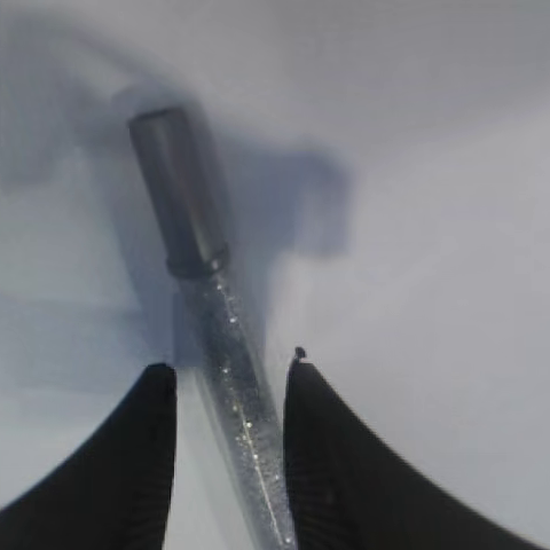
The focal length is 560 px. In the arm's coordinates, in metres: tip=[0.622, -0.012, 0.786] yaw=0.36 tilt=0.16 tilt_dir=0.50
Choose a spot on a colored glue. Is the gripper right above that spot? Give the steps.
Colored glue: pixel (221, 344)
Spot straight below the gripper: (224, 377)
Error right in the picture ≈ -0.001 m
Error up in the picture ≈ 0.008 m
Picture right, in the arm's axes = (cos(yaw), sin(yaw)) = (cos(0.36), sin(0.36)) = (0.936, 0.352)
Picture up, in the arm's axes = (-sin(yaw), cos(yaw)) = (-0.352, 0.936)
Move = error right × picture right + error up × picture up = -0.001 × (0.936, 0.352) + 0.008 × (-0.352, 0.936) = (-0.004, 0.007) m
New position = tip + move = (0.622, -0.012) + (-0.004, 0.007) = (0.618, -0.005) m
Length of the move = √((-0.004)² + 0.007²) = 0.008 m
Lined up (within 0.02 m)? 0.008 < 0.02, so yes
